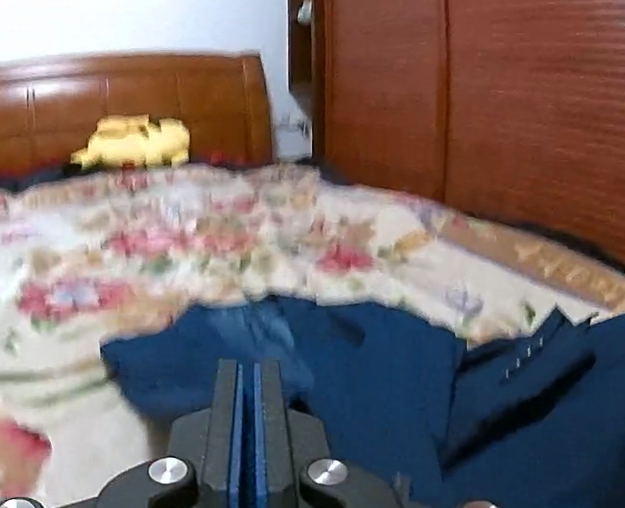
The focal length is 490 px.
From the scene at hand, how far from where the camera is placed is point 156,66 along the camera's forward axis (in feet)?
6.139

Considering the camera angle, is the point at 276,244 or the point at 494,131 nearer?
the point at 276,244

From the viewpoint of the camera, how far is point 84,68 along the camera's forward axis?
1720 mm

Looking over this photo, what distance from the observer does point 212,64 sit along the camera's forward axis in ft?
6.570

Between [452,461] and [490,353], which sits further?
[490,353]

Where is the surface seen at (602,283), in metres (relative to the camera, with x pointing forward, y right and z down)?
(0.783, 0.530, 0.051)

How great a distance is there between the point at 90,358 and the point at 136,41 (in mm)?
1693

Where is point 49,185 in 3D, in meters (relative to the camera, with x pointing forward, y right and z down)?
(1.475, -0.875, -0.235)

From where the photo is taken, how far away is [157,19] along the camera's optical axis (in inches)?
73.07

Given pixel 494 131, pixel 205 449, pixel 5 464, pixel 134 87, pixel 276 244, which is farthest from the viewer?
pixel 134 87

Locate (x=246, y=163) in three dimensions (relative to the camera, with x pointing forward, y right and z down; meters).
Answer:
(1.973, -0.265, -0.369)

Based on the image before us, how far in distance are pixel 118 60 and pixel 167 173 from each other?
0.594m

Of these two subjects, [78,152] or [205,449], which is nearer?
[205,449]

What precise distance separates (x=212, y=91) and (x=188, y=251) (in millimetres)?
1227

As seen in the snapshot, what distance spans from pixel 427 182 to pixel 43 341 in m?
1.197

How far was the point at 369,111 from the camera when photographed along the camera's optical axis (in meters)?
1.688

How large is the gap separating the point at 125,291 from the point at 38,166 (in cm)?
117.4

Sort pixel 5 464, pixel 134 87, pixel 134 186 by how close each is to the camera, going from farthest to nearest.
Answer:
pixel 134 87
pixel 134 186
pixel 5 464

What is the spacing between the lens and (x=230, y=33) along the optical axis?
2.037m

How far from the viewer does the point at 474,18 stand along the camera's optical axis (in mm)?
1201

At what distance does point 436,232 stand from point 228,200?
0.660m

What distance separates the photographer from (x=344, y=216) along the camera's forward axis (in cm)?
122.0

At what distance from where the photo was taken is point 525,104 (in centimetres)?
111.9
